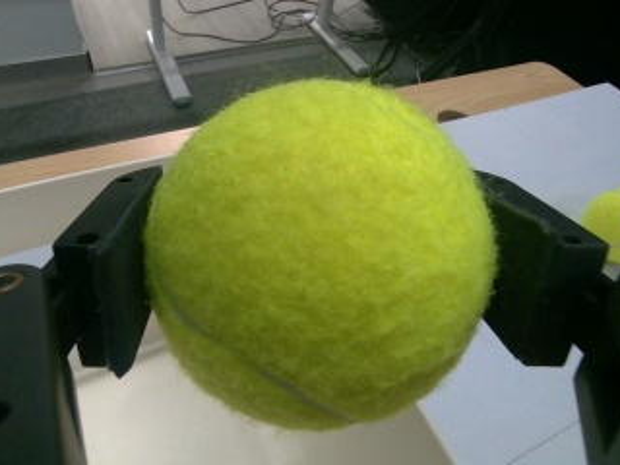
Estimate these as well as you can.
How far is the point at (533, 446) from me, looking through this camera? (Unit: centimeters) 27.8 centimeters
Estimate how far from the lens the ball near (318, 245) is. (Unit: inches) 2.0 inches
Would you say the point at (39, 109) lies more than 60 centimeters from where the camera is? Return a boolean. True
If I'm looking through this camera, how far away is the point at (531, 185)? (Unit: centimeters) 45.2 centimeters
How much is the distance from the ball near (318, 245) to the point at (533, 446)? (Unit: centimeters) 30.0 centimeters
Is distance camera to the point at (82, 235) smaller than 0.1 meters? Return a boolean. True
